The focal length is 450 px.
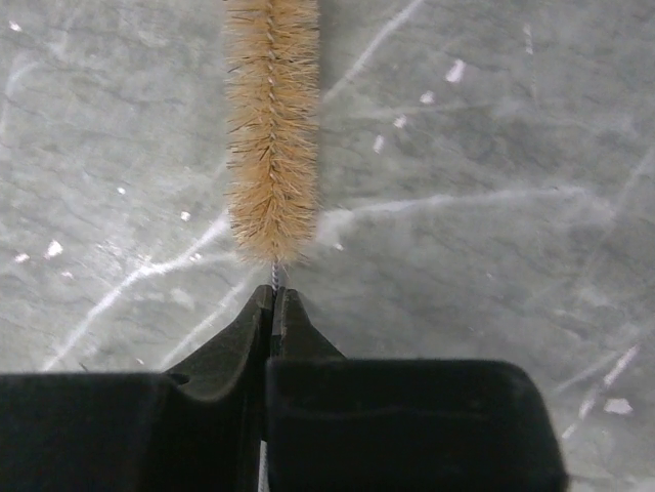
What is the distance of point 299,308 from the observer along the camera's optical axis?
12.2 centimetres

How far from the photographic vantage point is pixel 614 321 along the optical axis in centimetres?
15.6

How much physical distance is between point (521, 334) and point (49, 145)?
6.75 inches

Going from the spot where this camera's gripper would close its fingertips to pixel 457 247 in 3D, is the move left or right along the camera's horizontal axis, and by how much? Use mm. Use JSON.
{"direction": "right", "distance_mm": 59}

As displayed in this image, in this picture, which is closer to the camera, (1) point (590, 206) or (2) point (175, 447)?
(2) point (175, 447)

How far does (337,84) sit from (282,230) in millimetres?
49

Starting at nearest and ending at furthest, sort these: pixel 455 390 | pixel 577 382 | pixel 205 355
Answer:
pixel 455 390, pixel 205 355, pixel 577 382

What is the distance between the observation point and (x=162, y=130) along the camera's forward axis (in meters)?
0.139

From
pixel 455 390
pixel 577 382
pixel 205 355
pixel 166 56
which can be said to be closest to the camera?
pixel 455 390

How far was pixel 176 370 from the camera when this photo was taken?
0.081 m

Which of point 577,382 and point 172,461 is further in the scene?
point 577,382

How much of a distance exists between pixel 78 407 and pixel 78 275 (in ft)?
0.452

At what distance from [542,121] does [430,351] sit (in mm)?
83

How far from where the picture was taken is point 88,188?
0.143 meters

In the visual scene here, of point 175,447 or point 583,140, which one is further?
point 583,140

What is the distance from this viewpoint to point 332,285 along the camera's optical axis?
15.2 centimetres

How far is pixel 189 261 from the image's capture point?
15.0 centimetres

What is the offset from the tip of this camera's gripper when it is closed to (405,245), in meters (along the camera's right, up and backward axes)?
(0.042, 0.018, 0.000)

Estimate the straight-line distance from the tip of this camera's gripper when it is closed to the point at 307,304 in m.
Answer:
0.011

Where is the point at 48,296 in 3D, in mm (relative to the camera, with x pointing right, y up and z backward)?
(-101, -18, -152)

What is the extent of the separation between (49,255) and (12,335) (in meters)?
0.036

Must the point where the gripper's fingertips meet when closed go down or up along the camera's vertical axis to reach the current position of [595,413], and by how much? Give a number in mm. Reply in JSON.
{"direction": "down", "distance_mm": 42}

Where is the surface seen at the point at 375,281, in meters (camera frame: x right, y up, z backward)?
(0.016, -0.012, -0.152)

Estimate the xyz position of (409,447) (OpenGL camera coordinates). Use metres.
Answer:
(0.006, -0.014, -0.032)

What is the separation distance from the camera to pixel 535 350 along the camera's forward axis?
158mm

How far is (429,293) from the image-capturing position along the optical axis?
0.502 feet

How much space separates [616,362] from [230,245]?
0.455ft
